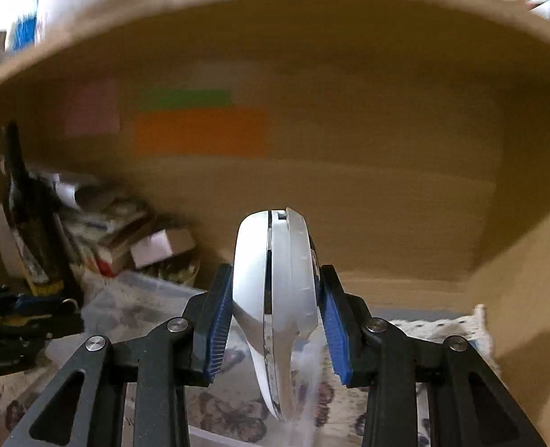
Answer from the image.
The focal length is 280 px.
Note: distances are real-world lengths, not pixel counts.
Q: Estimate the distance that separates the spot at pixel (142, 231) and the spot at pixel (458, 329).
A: approx. 444 mm
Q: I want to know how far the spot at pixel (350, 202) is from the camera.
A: approx. 345 mm
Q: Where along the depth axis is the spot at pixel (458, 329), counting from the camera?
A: approx. 285 mm
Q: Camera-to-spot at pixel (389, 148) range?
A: approx. 306 mm
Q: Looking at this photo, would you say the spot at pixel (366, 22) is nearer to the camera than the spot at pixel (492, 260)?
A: yep
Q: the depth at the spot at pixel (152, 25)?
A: approx. 132 mm
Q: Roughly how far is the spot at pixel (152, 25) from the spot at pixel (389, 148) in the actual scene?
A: approx. 282 mm
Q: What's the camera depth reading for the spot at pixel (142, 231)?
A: approx. 345 mm
